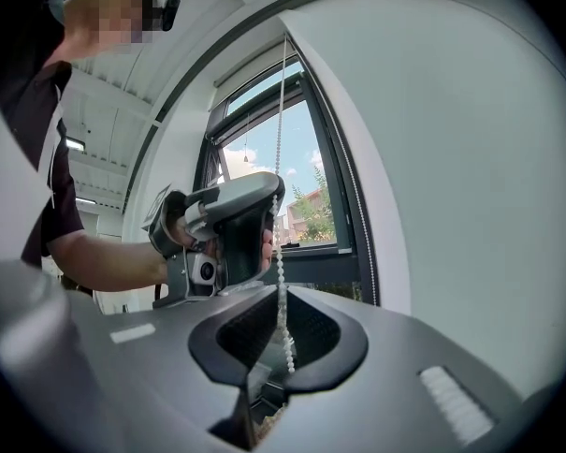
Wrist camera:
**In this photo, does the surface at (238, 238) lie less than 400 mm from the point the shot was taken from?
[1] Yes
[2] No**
1

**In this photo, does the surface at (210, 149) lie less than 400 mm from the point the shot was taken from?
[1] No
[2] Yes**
1

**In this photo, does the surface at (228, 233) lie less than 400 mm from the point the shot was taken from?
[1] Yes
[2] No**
1

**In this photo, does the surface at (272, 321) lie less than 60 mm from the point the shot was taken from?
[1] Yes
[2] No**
2

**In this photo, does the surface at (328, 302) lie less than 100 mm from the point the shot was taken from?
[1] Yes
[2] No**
1

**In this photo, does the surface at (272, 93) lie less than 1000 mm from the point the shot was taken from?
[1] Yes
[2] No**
1

